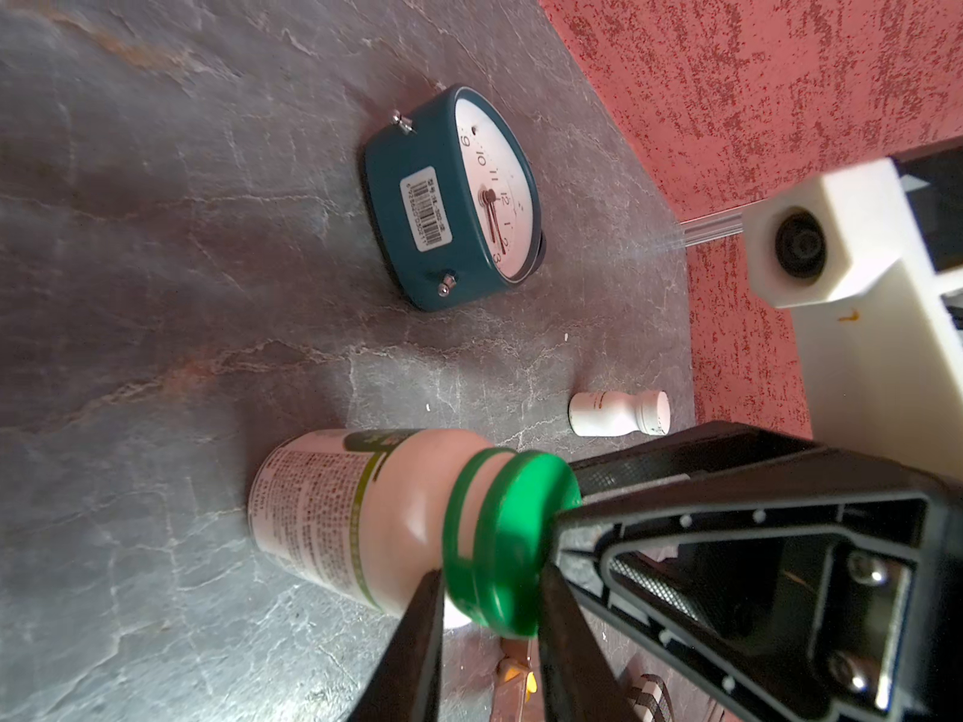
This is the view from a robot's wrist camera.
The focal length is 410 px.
Moving the center of a region of interest from the white pill bottle at (369, 507) over to the cap at (653, 412), is the horizontal move to the left or right?
Answer: right
In a depth map from this camera where larger values mean farther, would the green lid have a larger value than the cap at (653, 412)?
Answer: no
Would sliding the green lid a little rightward in the image bring it nearer to the cap at (653, 412)?
Answer: yes
After exchanging the positions of the cap at (653, 412) and the white pill bottle at (369, 507), would the camera see the white pill bottle at (369, 507) as the nearer of the two?
Answer: no
